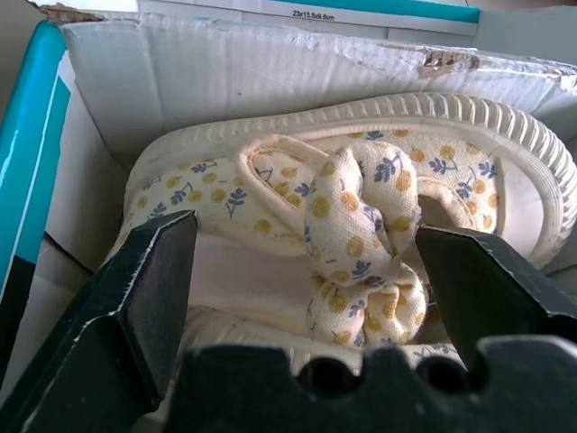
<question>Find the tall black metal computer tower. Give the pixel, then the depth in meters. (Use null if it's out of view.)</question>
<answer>null</answer>
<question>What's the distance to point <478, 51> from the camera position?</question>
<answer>0.13 m</answer>
